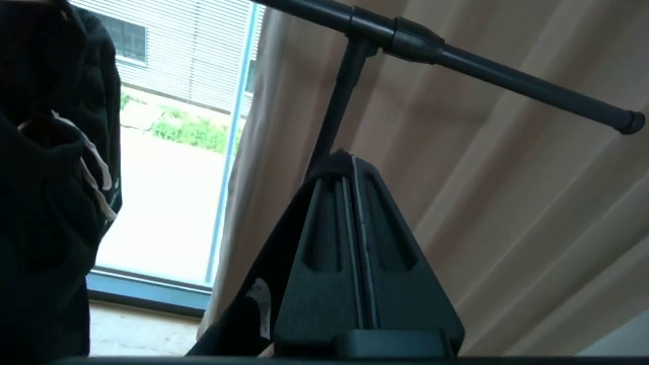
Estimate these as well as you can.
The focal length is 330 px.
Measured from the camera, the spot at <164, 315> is 45.9 in away.
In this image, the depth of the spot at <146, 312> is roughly 45.5 in.
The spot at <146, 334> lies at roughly 43.4 in from the camera.
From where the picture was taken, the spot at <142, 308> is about 45.7 in away.
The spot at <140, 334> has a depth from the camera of 43.1 in.
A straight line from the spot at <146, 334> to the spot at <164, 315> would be 3.2 in long.
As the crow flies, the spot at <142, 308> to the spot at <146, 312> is 0.9 in.
